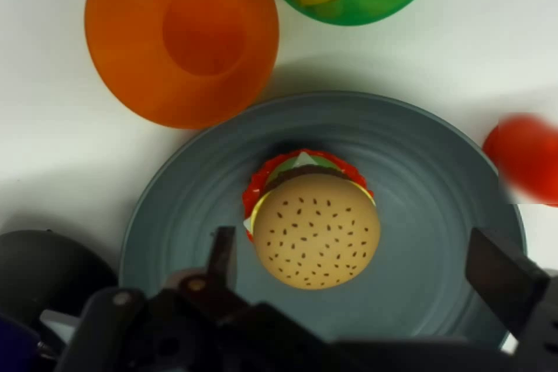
What distance is the toy hamburger from the camera at? (Unit: millimetres) Answer: Approximately 214 millimetres.
Along the viewing direction, how far away is the gray plate at (430,174)? (Unit: millimetres) Answer: Roughly 270 millimetres.
What would you say the width of the toy hamburger is? (Unit: millimetres) Answer: 69 millimetres, roughly.
Between the gray plate at (430,174) and the orange cup at (183,28), what's the distance? (Unit: millimetres) Answer: Best guess: 173 millimetres.
How far into the scene is the orange cup, counting from the camera? (Unit: millimetres) Answer: That's 245 millimetres.
